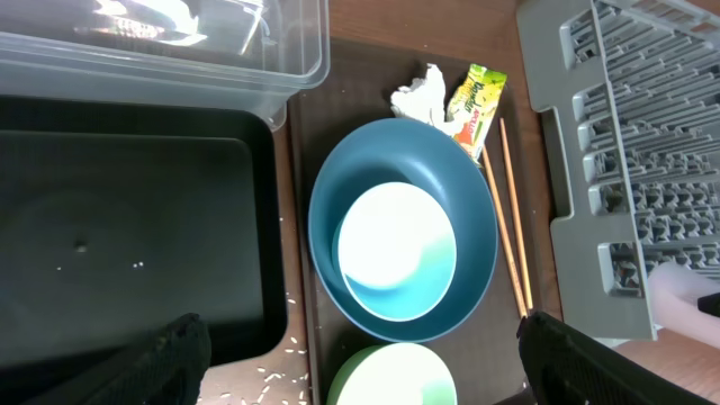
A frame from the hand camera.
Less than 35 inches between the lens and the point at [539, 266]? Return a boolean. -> True
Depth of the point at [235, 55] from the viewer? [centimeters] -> 32.4 centimeters.
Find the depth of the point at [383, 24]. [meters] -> 0.411 meters.
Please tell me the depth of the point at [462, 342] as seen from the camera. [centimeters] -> 39.2 centimeters.
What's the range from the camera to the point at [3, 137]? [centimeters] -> 24.5 centimeters.
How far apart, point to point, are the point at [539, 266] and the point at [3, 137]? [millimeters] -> 528 millimeters.
